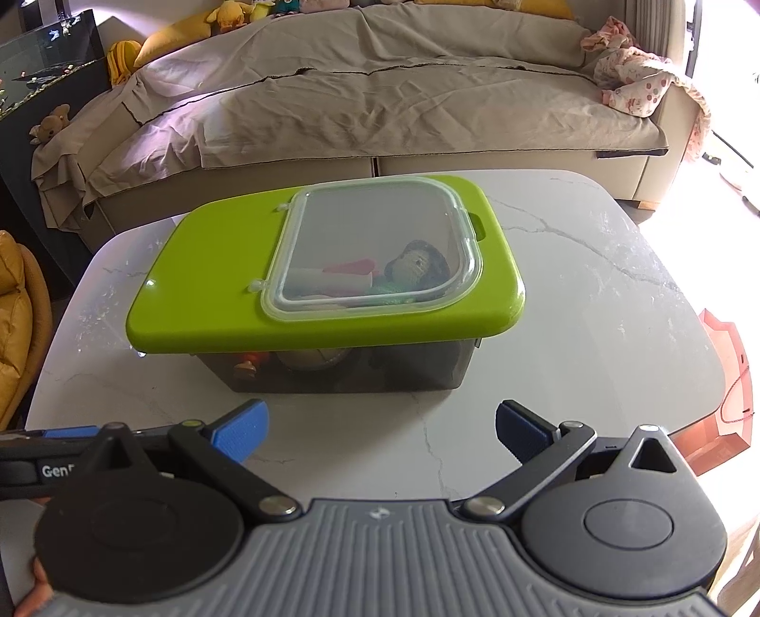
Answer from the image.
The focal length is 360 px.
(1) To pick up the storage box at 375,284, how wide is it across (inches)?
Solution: 9.1 in
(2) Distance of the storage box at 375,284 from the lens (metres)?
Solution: 0.280 m
